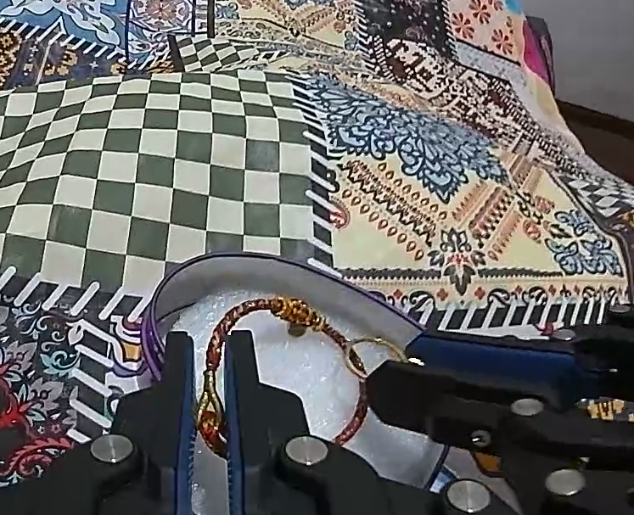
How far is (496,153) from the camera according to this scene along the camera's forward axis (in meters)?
0.288

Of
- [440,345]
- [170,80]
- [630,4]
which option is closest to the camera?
[440,345]

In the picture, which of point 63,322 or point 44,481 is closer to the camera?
point 44,481

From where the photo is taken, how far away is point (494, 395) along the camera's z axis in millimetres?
121

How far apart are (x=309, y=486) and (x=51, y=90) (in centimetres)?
23.0

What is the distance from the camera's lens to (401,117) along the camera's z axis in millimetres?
274

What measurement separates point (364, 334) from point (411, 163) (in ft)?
0.326

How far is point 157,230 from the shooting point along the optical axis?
186 millimetres

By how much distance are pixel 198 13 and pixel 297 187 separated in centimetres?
34.2

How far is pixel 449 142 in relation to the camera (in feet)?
0.886

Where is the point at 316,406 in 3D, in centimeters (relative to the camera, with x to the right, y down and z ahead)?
(0.1, 4.5, 15.5)

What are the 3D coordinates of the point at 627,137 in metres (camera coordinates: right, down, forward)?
(1.417, -0.485, 1.992)

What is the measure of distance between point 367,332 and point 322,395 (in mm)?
29

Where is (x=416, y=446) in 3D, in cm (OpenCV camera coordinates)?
(3.3, 6.0, 15.7)

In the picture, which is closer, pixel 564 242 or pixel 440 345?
pixel 440 345

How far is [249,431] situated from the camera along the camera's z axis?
0.286 feet

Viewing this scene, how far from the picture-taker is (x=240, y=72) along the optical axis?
0.262 m

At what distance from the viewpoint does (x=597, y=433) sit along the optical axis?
3.56 inches

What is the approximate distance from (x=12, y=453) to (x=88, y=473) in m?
0.086

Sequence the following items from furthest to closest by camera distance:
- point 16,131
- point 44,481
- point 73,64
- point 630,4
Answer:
point 630,4 → point 73,64 → point 16,131 → point 44,481

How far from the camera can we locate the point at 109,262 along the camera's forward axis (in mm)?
174

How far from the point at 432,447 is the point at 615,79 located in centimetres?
215.3

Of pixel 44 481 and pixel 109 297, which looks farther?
pixel 109 297
